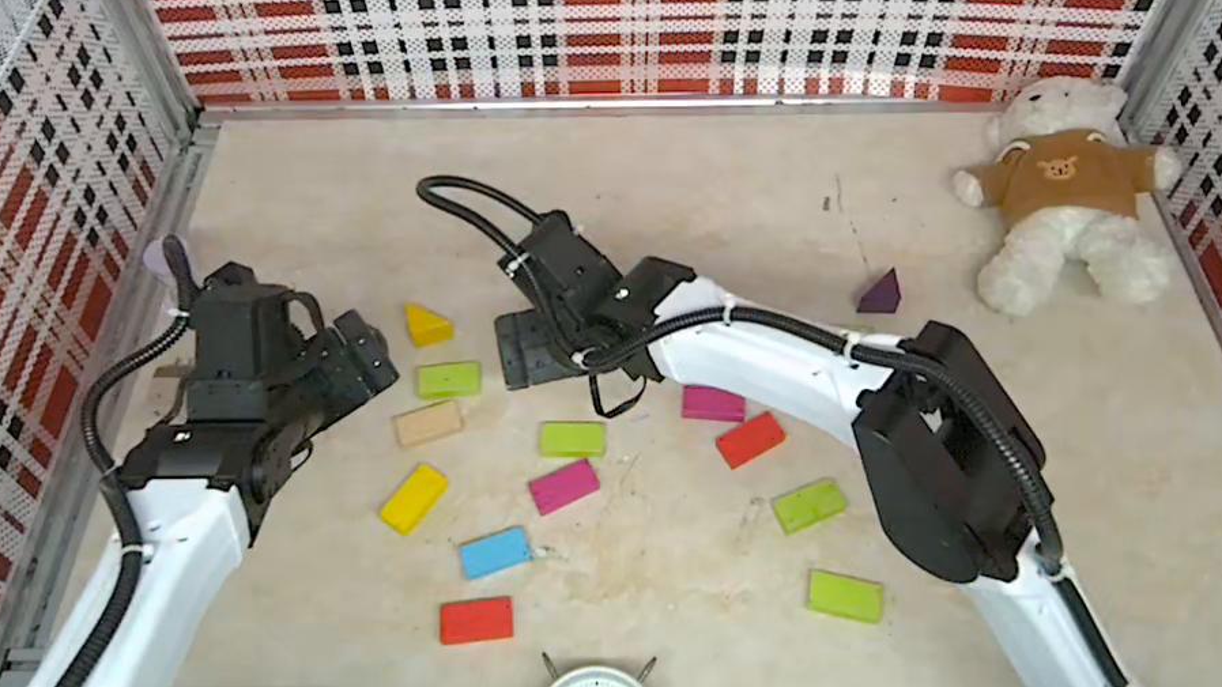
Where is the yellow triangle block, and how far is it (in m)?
(425, 328), 1.024 m
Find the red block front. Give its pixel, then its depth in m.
(474, 621), 0.848 m
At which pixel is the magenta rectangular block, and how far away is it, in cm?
(554, 491), 91.9 cm
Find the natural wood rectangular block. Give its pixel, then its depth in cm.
(434, 421), 96.6 cm
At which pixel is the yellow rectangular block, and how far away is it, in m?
(423, 489), 0.916 m
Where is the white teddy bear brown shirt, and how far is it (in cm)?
(1070, 187), 105.8 cm
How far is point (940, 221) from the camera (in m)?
1.133
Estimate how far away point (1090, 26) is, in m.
1.191
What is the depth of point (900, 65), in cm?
126.0
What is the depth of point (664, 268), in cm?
72.5
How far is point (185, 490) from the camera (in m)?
0.559
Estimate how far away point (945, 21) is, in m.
1.205
